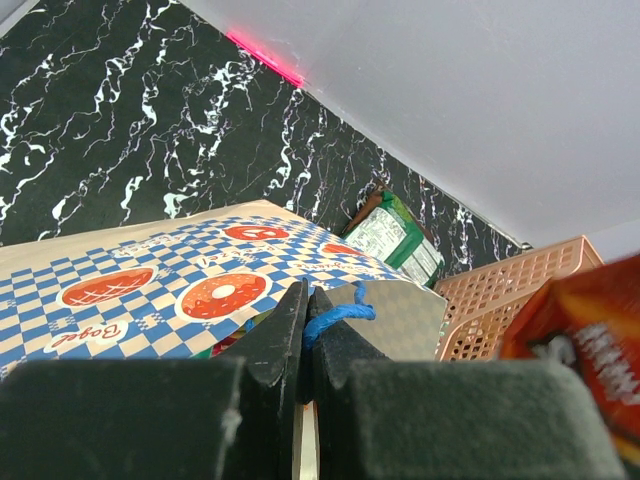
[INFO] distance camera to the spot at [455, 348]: 732 millimeters
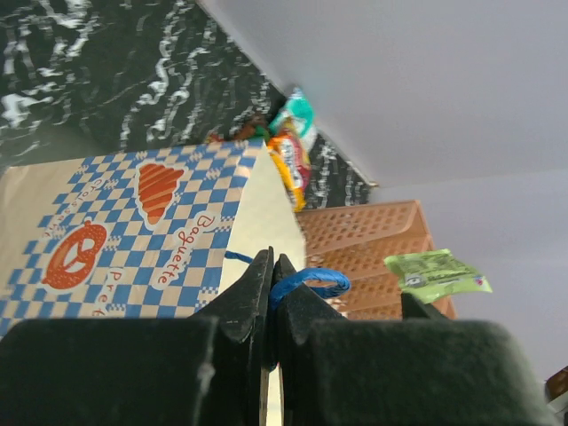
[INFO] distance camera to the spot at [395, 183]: 1090 millimeters
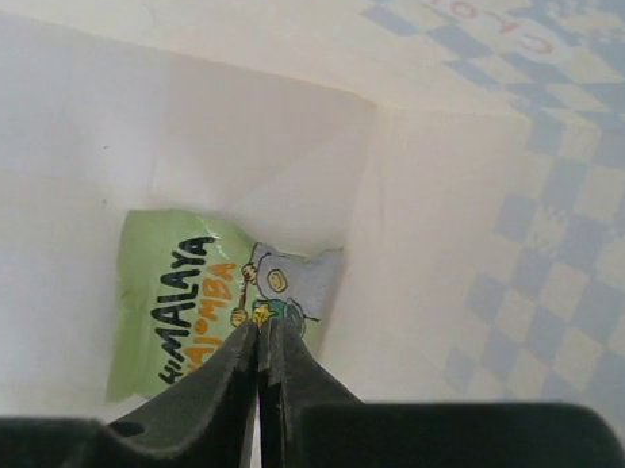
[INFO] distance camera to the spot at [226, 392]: 91 millimeters
